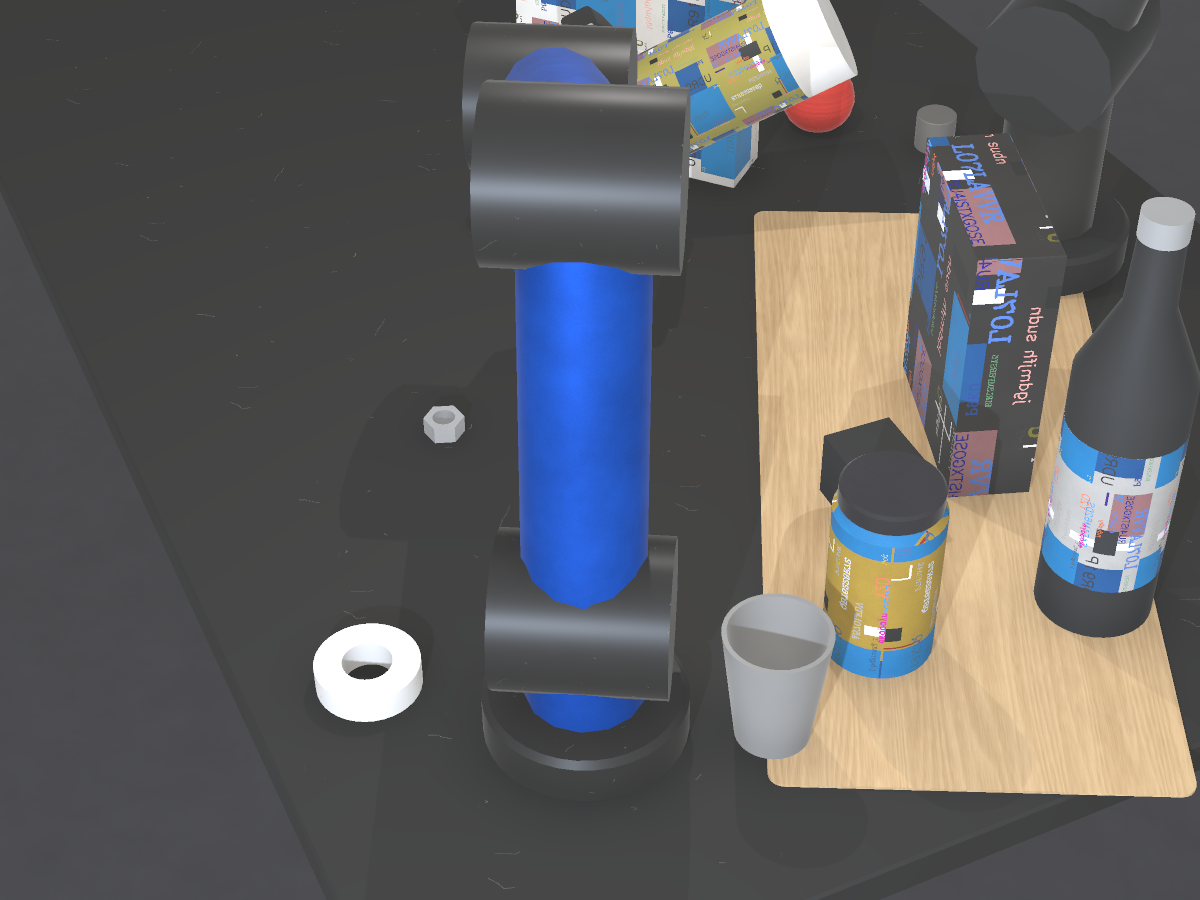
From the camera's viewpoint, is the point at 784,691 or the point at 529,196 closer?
the point at 529,196

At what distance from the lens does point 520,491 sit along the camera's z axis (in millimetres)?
1167

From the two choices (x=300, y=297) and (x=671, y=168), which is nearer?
(x=671, y=168)

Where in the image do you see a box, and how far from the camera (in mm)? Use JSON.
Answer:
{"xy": [982, 313], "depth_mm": 1344}

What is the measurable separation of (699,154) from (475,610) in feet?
1.794

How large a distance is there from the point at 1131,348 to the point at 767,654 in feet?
0.931

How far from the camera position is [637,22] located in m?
1.697

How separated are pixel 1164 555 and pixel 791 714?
328mm

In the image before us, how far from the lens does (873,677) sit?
130.4 cm

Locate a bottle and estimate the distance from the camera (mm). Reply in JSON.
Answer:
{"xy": [1122, 443], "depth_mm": 1237}

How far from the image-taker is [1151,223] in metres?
1.168

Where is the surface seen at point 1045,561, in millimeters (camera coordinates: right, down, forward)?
(286, 72, 1336)

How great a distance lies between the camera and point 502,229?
104.4cm

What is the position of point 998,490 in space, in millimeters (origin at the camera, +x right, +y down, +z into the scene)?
(277, 28, 1444)

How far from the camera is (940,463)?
1457mm

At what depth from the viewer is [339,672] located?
1297mm

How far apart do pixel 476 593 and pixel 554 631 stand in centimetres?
20.8

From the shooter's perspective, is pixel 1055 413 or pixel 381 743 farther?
pixel 1055 413

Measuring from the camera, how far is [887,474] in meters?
1.254
